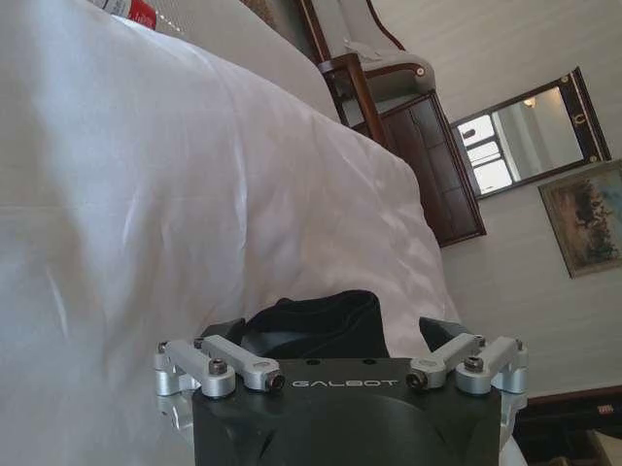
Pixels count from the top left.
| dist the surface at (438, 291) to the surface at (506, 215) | 253 centimetres |
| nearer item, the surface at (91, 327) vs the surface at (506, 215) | the surface at (91, 327) |
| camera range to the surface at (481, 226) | 287 centimetres |
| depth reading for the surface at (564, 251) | 312 centimetres |
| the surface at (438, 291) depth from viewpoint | 108 centimetres |
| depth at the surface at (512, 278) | 328 centimetres |
